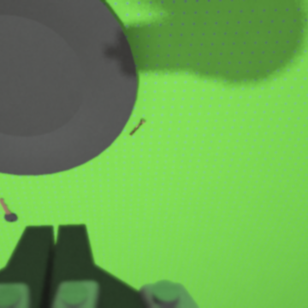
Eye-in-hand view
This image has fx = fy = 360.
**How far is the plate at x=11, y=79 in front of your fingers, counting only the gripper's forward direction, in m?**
approx. 0.302 m

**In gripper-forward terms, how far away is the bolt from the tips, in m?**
approx. 0.317 m

